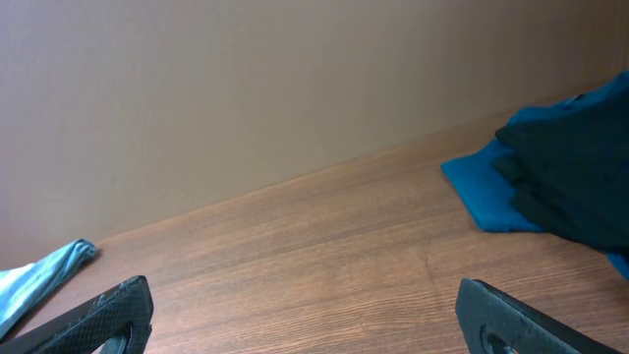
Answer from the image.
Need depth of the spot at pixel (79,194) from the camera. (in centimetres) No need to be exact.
It's 66 cm away.
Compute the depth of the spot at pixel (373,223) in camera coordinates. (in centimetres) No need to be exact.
Roughly 42 cm.
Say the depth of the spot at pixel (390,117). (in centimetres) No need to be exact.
About 58 cm.
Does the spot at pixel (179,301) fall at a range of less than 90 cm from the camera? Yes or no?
yes
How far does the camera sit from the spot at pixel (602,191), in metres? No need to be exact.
Around 0.28 m.
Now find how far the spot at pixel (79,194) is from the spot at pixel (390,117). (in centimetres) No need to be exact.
About 65 cm.
